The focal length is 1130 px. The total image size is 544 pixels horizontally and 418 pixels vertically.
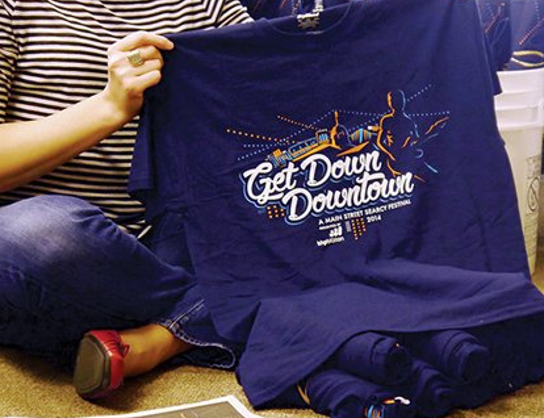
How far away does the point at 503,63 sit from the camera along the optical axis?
2244 mm

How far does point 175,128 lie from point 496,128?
50cm

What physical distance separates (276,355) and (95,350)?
0.26 metres

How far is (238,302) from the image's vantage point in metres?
1.69

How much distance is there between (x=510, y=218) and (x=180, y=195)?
505 mm

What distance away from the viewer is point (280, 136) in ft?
5.60

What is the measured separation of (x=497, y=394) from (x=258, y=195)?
18.1 inches

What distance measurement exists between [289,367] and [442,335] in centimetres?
22

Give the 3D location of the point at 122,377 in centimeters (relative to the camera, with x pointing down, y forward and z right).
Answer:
(24, 168, -22)

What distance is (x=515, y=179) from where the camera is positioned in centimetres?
219

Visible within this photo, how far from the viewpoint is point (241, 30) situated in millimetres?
1669

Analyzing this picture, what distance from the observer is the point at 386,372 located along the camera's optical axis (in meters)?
1.53

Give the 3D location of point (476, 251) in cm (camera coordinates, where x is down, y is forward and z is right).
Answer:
(7, 172, 31)

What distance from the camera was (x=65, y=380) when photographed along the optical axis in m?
1.80

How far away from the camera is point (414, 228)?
1742mm

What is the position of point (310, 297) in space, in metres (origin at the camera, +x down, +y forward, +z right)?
(0.13, 1.67, 0.06)

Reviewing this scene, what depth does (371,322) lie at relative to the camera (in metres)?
1.56

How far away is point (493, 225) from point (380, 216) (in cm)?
18
